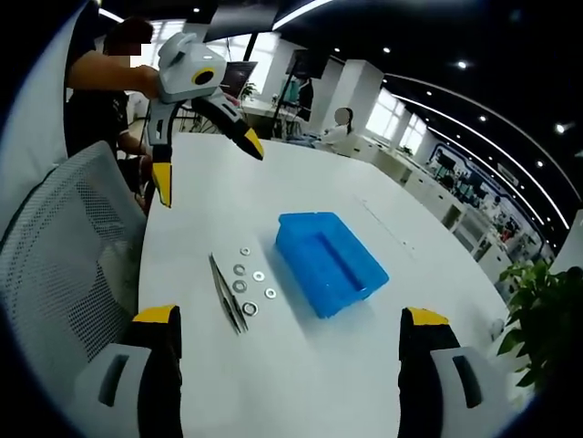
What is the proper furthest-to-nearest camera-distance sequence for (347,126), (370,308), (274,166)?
(347,126) → (274,166) → (370,308)

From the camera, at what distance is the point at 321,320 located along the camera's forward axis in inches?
9.27

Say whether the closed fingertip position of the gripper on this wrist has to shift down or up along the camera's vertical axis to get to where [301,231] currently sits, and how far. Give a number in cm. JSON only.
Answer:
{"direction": "up", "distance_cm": 4.7}

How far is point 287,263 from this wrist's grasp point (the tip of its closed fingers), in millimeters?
173

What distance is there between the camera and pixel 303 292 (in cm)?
26.4

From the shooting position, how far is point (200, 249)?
26.2cm

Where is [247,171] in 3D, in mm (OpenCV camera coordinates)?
(-129, -145, 514)

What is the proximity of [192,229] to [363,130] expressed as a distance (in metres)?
4.84

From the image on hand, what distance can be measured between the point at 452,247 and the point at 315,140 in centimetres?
207.7

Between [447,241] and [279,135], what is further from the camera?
[279,135]

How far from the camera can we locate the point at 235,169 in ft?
1.64

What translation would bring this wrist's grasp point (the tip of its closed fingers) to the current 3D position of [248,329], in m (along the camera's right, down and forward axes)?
(-0.057, 0.063, 0.070)

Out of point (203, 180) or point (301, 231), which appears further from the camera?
point (203, 180)

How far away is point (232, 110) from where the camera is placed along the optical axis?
226 millimetres

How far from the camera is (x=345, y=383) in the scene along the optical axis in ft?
0.55

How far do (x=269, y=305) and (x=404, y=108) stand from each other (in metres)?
6.54

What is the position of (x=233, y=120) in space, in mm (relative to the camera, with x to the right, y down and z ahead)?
(-81, -138, 226)

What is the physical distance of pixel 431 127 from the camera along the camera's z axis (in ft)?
15.76

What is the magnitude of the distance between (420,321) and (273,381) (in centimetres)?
16.6

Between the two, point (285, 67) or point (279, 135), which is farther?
point (285, 67)

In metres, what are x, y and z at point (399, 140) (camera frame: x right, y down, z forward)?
(3.378, -2.641, 5.056)

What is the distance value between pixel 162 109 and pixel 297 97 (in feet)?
6.25

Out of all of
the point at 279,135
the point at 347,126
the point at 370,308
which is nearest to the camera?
the point at 370,308

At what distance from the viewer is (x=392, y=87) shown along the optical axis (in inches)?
149.47

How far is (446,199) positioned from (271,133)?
2439 millimetres

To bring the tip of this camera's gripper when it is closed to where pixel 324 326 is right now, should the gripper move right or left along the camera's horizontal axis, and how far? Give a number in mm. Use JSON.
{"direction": "right", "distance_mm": 38}

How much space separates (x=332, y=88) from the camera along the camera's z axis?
3817mm
